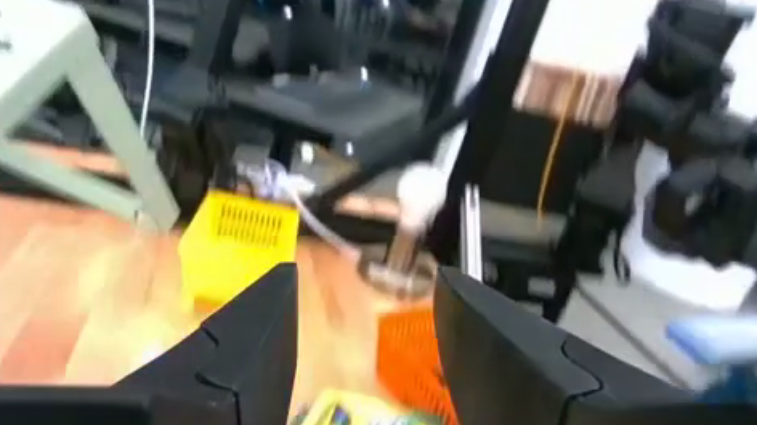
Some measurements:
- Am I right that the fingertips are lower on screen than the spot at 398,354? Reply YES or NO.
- NO.
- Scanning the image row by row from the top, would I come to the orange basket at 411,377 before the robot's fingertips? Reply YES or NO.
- NO.
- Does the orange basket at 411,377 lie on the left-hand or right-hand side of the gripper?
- Right.
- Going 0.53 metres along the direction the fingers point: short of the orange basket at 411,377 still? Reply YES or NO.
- NO.
